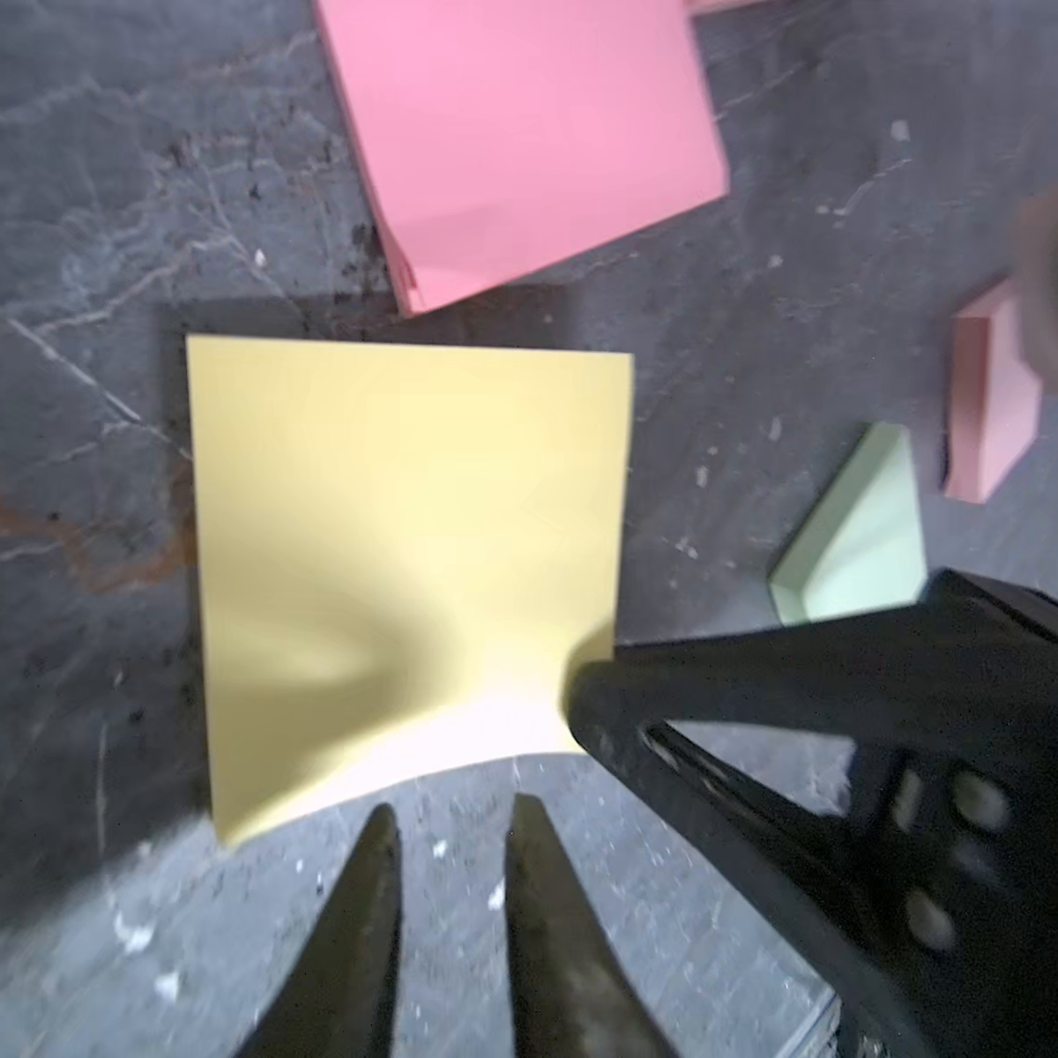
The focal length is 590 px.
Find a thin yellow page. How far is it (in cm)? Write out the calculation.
Location: (413, 479)
Edge pixels: (400, 780), (410, 347)
Size in the image = √((410 - 400)² + (780 - 347)²) = 433 px
Actual size ≈ 7.5 cm
Distance = focal length · actual size / size in the image = 590 · 7.5 / 433 = 10.2 cm
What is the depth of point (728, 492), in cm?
16.8
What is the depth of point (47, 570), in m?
0.080
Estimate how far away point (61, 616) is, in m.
0.082
